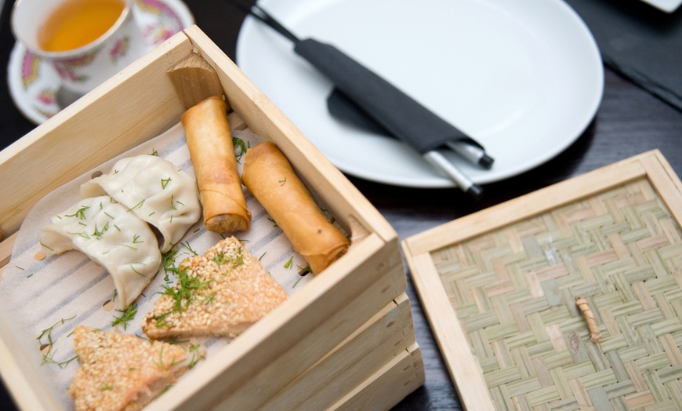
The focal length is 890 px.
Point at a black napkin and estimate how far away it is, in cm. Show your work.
Location: (377, 101)
Opposite edges: (294, 46), (482, 148)
Size in pixels = sqrt((482 - 294)^2 + (148 - 46)^2) = 214 px
Real size: about 15.8 cm
Depth = focal length * real size / size in pixels = 890 * 15.8 / 214 = 65.7 cm
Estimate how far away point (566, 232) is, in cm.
61.6
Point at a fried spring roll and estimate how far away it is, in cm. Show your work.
Location: (215, 166)
Opposite edges: (202, 102), (229, 230)
Size in pixels = sqrt((229 - 202)^2 + (230 - 102)^2) = 131 px
Real size: about 7.6 cm
Depth = focal length * real size / size in pixels = 890 * 7.6 / 131 = 51.6 cm
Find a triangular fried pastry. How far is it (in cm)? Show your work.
Location: (215, 295)
Opposite edges: (142, 326), (267, 273)
Size in pixels = sqrt((267 - 142)^2 + (326 - 273)^2) = 136 px
Real size: about 7.4 cm
Depth = focal length * real size / size in pixels = 890 * 7.4 / 136 = 48.4 cm
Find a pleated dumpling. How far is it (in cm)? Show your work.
Location: (151, 194)
Opposite edges: (101, 175), (198, 219)
Size in pixels = sqrt((198 - 101)^2 + (219 - 175)^2) = 107 px
Real size: about 6.2 cm
Depth = focal length * real size / size in pixels = 890 * 6.2 / 107 = 51.6 cm
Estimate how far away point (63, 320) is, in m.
0.501
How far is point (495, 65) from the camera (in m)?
0.702
